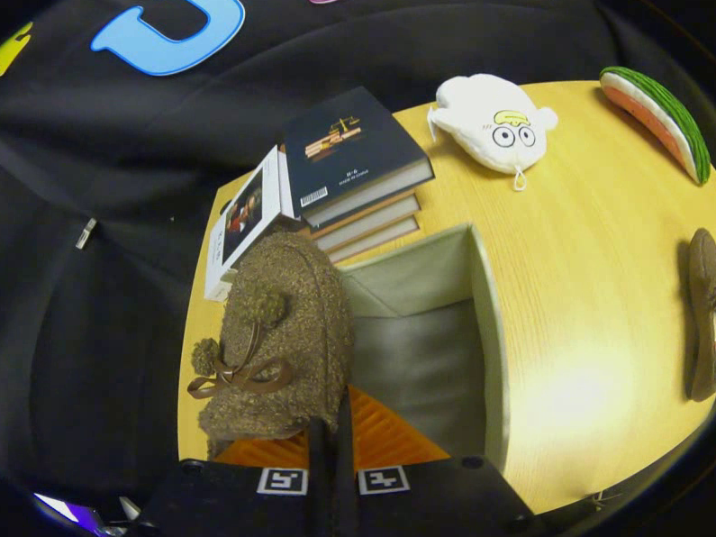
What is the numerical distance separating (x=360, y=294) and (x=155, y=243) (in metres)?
0.857

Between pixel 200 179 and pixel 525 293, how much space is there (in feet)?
2.681

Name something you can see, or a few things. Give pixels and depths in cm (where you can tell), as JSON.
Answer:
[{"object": "fuzzy brown shoe", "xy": [280, 332]}, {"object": "open storage box", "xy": [489, 332]}, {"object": "table", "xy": [586, 296]}, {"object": "books", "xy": [357, 161], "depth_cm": 33.0}]

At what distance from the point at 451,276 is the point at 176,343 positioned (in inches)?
35.96

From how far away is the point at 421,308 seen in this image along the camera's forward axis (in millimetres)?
303

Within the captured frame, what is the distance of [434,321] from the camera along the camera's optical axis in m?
0.307

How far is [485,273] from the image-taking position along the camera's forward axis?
167 mm

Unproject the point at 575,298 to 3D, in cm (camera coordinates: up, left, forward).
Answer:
(-3.8, -25.3, 27.2)

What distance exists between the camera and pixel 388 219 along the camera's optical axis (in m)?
0.363

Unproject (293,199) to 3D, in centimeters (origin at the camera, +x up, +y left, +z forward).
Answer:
(9.8, 7.9, 34.9)

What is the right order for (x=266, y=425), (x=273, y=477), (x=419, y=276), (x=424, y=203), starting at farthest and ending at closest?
(x=424, y=203) > (x=419, y=276) > (x=266, y=425) > (x=273, y=477)

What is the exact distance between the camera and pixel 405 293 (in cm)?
26.3

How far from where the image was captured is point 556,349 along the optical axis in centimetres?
26.1

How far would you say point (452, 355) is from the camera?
11.21 inches

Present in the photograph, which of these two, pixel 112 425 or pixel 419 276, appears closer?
pixel 419 276

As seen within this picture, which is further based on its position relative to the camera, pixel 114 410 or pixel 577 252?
pixel 114 410

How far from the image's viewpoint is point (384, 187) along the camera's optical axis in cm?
32.1

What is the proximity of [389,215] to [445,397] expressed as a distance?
249 mm
